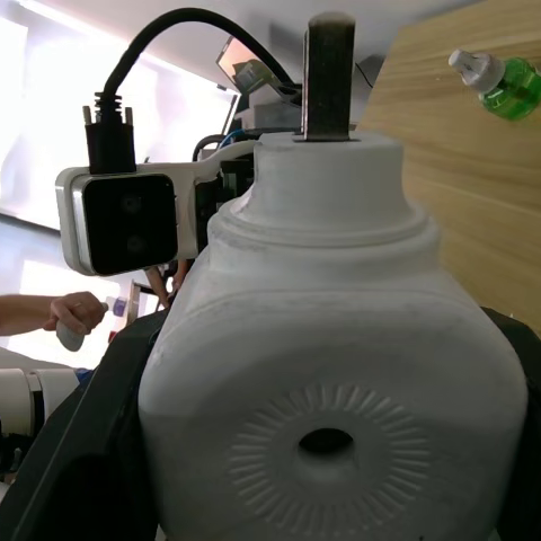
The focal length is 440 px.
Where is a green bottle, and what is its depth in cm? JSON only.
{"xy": [511, 87], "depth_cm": 35.7}
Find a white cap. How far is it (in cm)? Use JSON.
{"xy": [482, 70], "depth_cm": 35.5}
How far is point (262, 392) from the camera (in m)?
0.061
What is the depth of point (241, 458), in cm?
6.5
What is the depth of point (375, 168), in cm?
6.4
